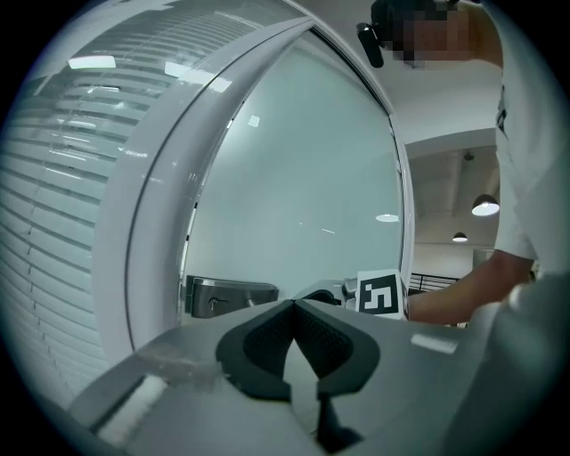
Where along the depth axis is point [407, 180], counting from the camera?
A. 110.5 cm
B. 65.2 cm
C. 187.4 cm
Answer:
B
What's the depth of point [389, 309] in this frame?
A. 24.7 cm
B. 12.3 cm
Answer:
B
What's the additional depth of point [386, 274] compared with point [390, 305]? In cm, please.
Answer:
2.5 cm
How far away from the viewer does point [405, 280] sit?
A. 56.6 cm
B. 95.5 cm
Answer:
A
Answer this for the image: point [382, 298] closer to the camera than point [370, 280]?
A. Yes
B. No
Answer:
A
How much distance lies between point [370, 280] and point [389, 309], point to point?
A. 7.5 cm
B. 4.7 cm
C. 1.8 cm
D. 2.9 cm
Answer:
B
